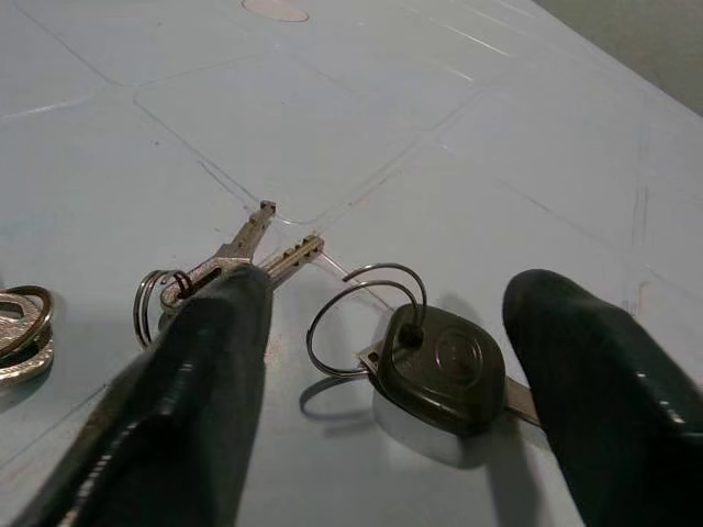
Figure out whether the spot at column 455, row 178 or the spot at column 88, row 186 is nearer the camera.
the spot at column 88, row 186
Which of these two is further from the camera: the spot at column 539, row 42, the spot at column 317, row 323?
the spot at column 539, row 42
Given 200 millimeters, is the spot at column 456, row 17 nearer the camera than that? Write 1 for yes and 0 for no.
0
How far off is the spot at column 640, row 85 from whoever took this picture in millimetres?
about 416 millimeters
